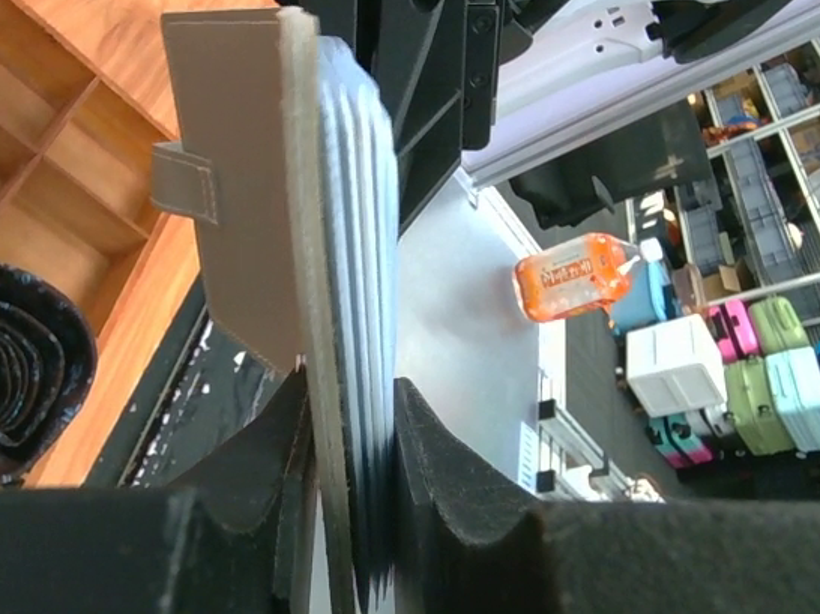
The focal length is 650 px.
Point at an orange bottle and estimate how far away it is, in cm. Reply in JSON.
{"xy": [571, 278], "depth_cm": 90.9}
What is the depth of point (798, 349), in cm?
372.7
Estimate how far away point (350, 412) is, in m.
0.105
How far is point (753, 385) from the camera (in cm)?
373.1
